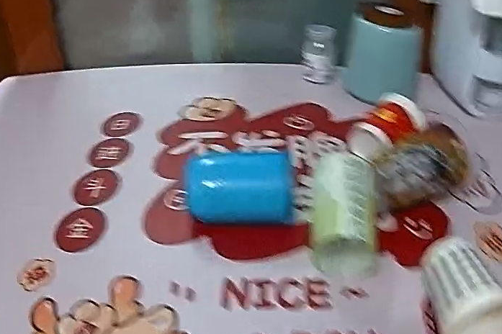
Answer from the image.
> Would a 4.4 centimeters gap between the fingers be too small for the blue plastic cup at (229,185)?
Yes.
> which direction does the small white bottle need to be dragged to reach the blue plastic cup, right or left?
Left.
> Using the blue plastic cup as the baseline, is the small white bottle closer to the camera or farther from it?
Farther.
> The brown lid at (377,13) remains still. In the picture, must the blue plastic cup travel down or up to get to it?
Up.
> The brown lid stays where it is. Does the blue plastic cup need to be moved left or right to reach it?
Right.
